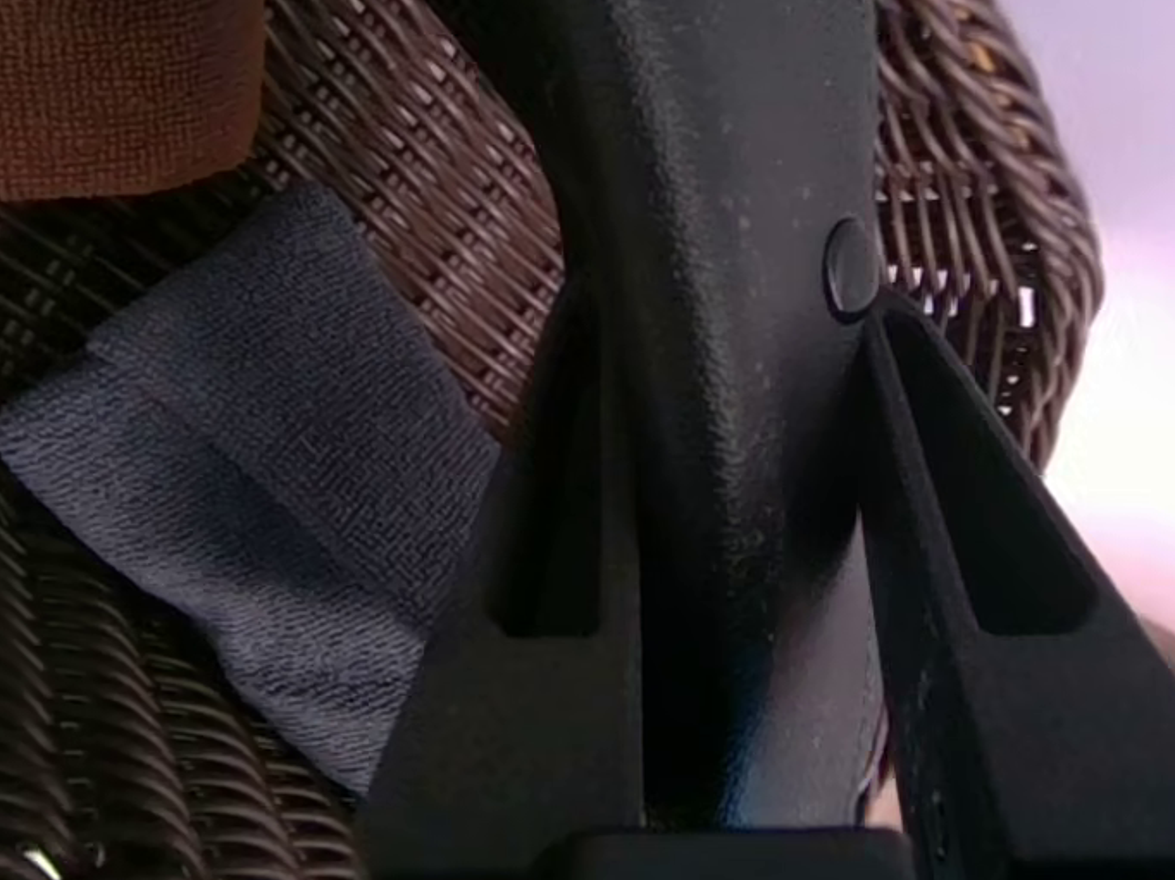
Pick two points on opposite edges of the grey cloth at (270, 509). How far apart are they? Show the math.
True size ≈ 5.6 cm
Opposite edges: (177, 606), (430, 345)
Apparent size = √((430 − 177)² + (606 − 345)²) = 363 px
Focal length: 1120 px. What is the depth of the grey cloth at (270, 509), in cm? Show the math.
Depth = focal length × true size ÷ apparent size = 1120 × 5.6 ÷ 363 = 17.3 cm
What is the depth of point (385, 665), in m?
0.173
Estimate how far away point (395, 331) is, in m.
0.186
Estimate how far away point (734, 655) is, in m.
0.096
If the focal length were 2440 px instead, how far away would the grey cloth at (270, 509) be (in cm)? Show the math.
Depth = focal length × true size ÷ apparent size = 2440 × 5.6 ÷ 363 = 37.6 cm
